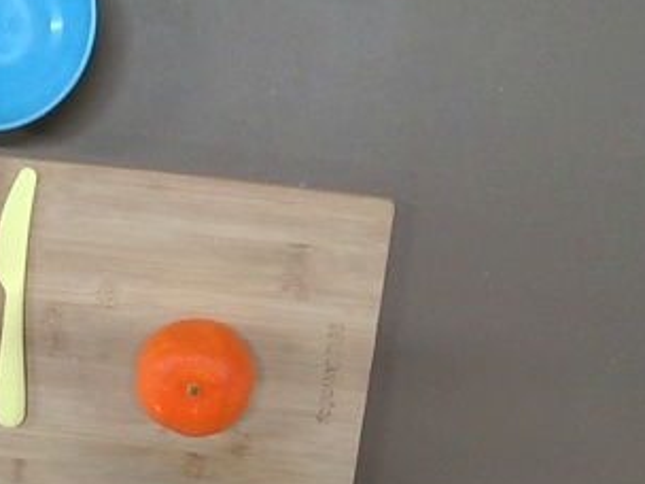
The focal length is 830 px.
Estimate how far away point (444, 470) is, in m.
0.57
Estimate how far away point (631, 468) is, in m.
0.56
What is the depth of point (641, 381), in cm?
55.0
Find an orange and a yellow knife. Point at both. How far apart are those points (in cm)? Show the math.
Orange: at (194, 372), depth ≈ 48.7 cm
Yellow knife: at (13, 228), depth ≈ 53.1 cm
Gap across the image ≈ 15.0 cm
Depth gap = 53.1 - 48.7 = 4.4 cm
Straight-line distance = sqrt(gap across the image^2 + depth gap^2) = sqrt(15.0^2 + 4.4^2) = 15.6 cm
